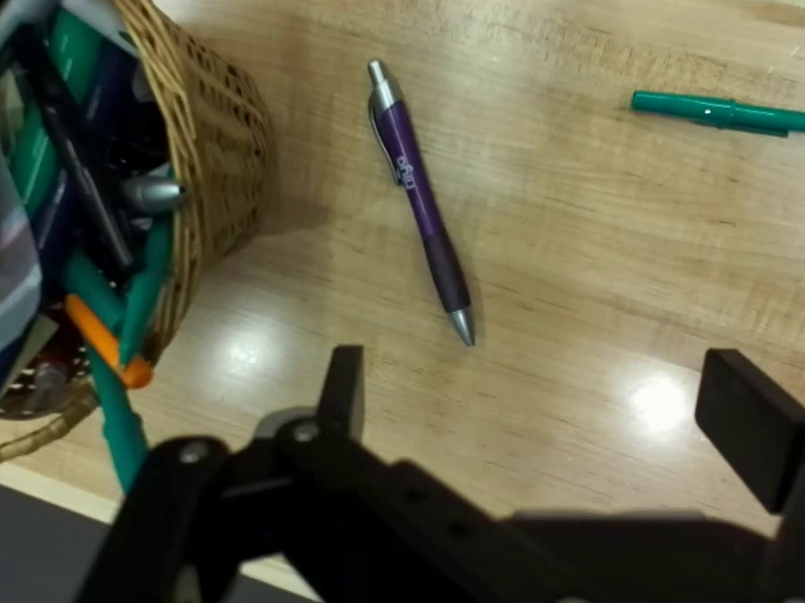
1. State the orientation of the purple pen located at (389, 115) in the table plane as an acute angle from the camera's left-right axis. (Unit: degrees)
70°
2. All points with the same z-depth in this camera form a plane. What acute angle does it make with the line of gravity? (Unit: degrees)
71°
